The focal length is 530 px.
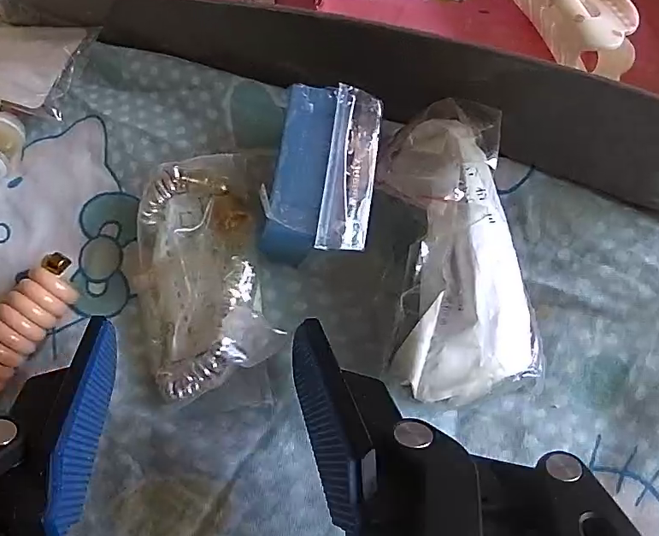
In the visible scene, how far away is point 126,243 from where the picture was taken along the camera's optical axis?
156 millimetres

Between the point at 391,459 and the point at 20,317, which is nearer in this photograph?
the point at 391,459

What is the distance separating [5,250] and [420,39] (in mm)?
151

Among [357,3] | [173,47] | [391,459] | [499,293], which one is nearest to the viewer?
[391,459]

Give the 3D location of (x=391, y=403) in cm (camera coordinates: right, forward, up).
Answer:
(1.2, 9.5, -2.5)

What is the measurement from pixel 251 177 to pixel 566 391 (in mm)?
108

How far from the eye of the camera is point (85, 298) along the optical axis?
148 millimetres

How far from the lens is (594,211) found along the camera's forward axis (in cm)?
14.4

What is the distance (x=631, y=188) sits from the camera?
0.452 feet

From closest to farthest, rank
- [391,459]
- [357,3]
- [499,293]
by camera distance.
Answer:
[391,459] → [499,293] → [357,3]

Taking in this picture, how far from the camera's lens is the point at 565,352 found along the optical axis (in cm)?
13.1

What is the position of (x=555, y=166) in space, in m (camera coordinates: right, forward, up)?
(0.069, 0.145, 0.028)

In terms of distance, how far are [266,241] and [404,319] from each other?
0.04 metres

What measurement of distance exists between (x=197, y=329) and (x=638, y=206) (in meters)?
0.13

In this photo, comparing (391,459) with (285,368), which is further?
(285,368)

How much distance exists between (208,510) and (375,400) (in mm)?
54

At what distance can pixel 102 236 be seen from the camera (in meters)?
0.16

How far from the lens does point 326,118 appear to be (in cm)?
12.9

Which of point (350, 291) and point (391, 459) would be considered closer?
point (391, 459)

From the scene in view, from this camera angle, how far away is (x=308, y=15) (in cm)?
13.2

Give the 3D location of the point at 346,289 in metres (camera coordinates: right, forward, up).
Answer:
(0.005, 0.141, -0.006)

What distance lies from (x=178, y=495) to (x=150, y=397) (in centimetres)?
2.8

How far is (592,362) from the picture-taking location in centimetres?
12.8
